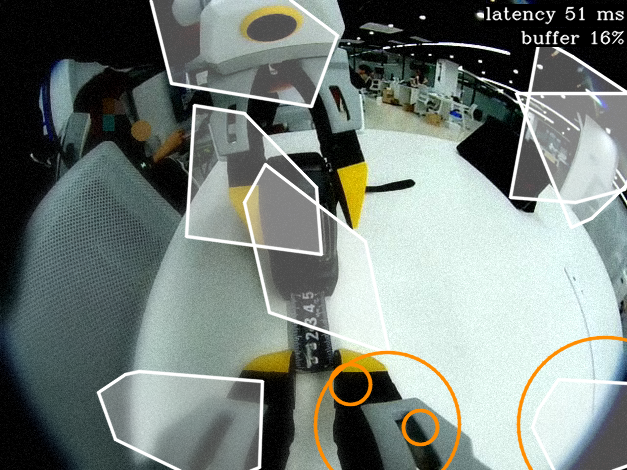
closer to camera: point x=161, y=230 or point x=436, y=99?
point x=161, y=230
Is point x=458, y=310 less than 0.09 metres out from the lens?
no
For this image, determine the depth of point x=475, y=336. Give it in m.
0.122 metres
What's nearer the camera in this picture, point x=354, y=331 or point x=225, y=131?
point x=225, y=131
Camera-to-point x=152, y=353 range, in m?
0.120 metres
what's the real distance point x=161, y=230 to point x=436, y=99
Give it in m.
4.573 metres
